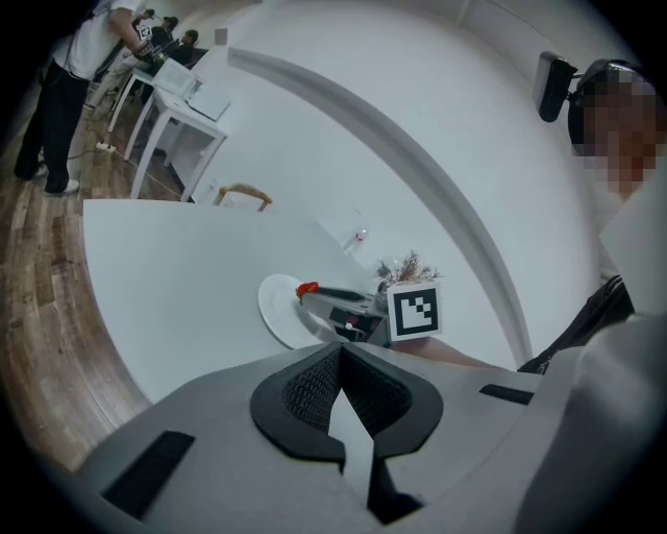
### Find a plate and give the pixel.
(278, 308)

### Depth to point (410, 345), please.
190 millimeters

